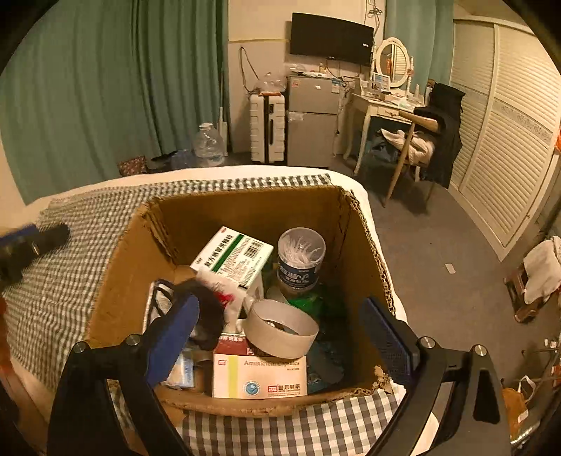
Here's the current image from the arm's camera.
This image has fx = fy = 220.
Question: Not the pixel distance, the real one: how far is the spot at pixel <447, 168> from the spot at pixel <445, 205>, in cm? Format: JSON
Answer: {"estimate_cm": 67.9}

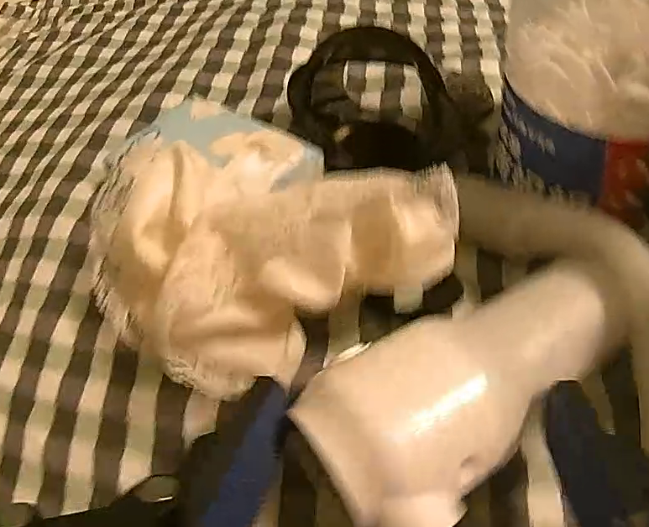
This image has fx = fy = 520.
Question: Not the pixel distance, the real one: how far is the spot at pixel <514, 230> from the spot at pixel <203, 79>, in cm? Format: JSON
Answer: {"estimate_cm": 16.9}

